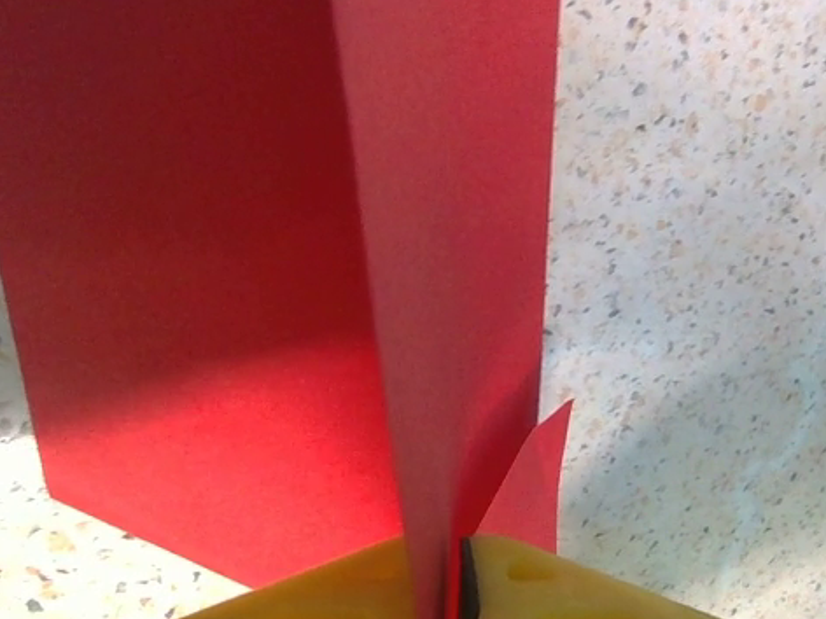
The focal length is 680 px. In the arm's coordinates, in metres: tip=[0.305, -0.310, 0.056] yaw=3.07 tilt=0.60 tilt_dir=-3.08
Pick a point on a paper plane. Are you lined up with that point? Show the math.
Paper plane: at (219, 229)
Going straight down, the gripper lands at: (350, 454)
Offset right in the image ≈ -0.016 m
Offset up in the image ≈ 0.042 m
Image right, in the arm's axes = (cos(yaw), sin(yaw)) = (cos(3.07), sin(3.07)) = (-0.997, 0.072)
Image up, in the arm's axes = (-sin(yaw), cos(yaw)) = (-0.072, -0.997)
Move = offset right * image right + offset up * image up = -0.016 * (-0.997, 0.072) + 0.042 * (-0.072, -0.997) = (0.013, -0.043) m
New position = tip + move = (0.305, -0.310) + (0.013, -0.043) = (0.318, -0.353) m
Distance to move = sqrt(0.013^2 + (-0.043)^2) = 0.045 m
Lined up (within 0.02 m)? 0.045 >= 0.02, so no
